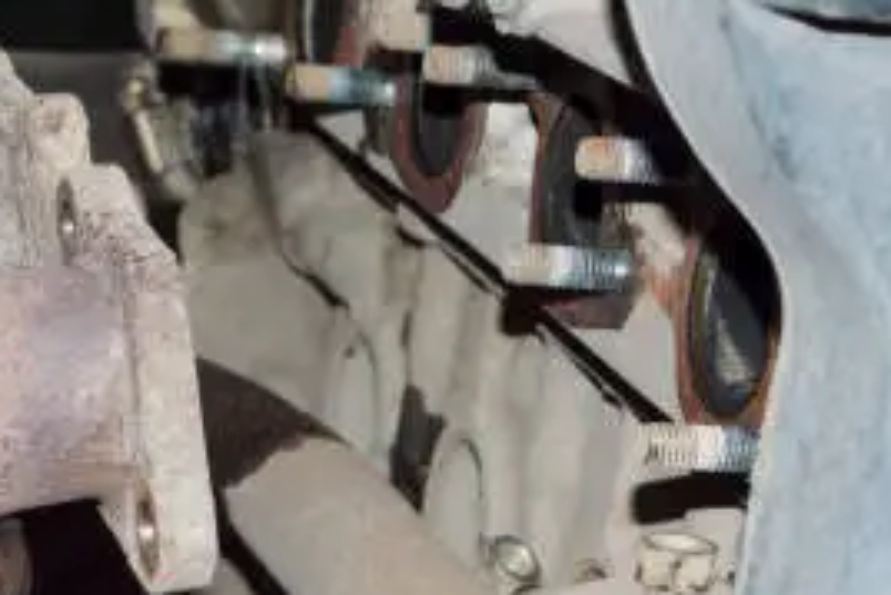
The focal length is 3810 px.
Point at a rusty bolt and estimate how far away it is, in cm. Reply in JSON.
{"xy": [221, 48], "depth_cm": 115.2}
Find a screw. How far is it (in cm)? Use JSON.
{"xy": [573, 267], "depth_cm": 90.6}
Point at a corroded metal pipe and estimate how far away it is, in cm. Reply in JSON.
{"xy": [344, 543], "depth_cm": 100.6}
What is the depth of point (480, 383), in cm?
107.2
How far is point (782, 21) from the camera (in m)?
0.697
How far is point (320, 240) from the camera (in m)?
1.181
